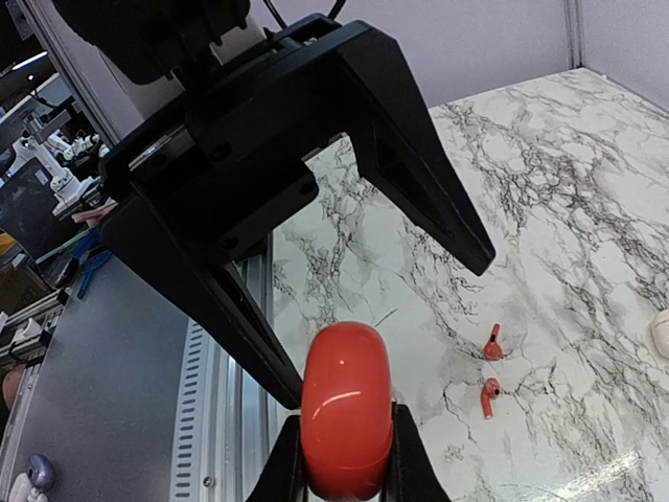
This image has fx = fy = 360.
### Would the surface at (x=423, y=52) be more than 25cm from the camera in this shot?
yep

### Would the surface at (x=132, y=458) be more than 80cm from the camera in this shot?
nope

### Would the surface at (x=211, y=307) be more than 13cm from the camera in this shot?
nope

### Would the surface at (x=538, y=348) be more than 10cm from the camera in this shot?
yep

### Would the surface at (x=429, y=423) be more than 10cm from the camera in this shot?
yep

